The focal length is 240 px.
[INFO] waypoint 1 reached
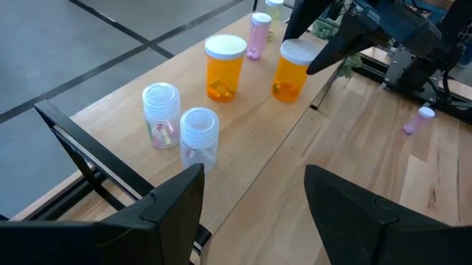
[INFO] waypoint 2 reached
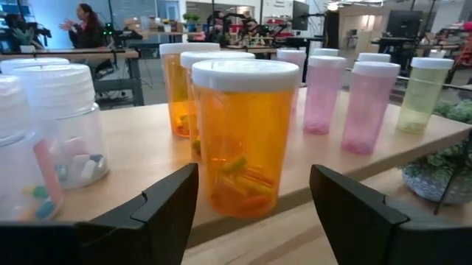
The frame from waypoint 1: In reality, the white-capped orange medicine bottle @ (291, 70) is 4 centimeters wide.
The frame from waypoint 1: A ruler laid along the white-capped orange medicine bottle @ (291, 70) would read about 8 centimeters.
